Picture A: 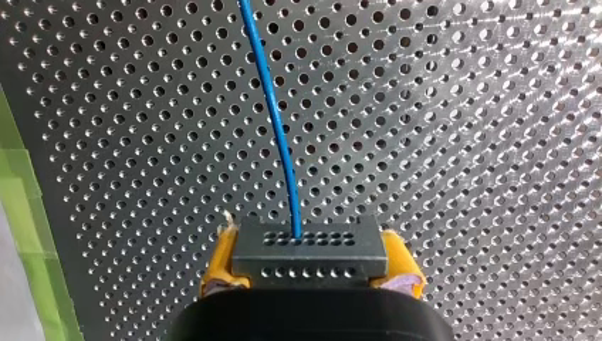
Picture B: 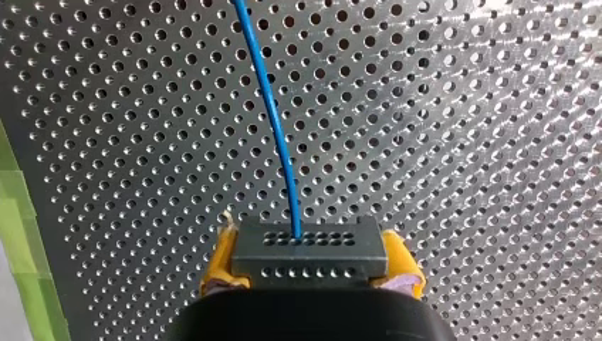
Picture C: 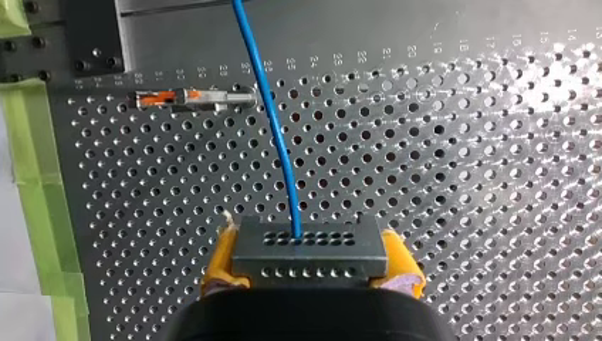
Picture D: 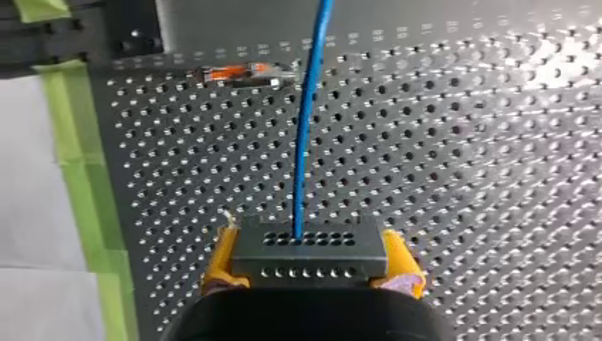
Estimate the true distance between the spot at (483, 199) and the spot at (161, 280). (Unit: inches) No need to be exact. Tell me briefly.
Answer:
Best guess: 13 in.
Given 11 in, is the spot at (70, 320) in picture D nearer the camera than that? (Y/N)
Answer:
N
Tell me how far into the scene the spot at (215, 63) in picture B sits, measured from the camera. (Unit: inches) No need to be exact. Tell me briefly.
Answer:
Maybe 13 in.
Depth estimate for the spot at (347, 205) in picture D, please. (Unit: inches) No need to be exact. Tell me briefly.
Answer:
About 16 in.
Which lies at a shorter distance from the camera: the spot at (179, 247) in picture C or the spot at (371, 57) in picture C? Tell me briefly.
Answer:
The spot at (371, 57) in picture C.
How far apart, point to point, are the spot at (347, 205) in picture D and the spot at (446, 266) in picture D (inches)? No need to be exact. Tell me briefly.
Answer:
Roughly 4 in in a straight line.
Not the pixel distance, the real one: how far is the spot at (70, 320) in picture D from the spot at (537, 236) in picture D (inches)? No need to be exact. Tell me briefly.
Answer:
Estimated: 19 in.
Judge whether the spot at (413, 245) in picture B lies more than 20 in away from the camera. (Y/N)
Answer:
N
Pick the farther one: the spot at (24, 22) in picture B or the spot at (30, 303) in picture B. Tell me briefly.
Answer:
The spot at (30, 303) in picture B, I'd say.
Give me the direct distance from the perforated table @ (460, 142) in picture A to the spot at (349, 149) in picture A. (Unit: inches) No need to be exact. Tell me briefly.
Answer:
Somewhere around 4 in.
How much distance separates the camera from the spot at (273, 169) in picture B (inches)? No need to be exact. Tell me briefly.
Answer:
Depth: 15 in.
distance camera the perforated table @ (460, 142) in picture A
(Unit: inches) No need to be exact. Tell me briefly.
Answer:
About 14 in from the camera.
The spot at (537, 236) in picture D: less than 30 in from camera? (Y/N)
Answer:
Y
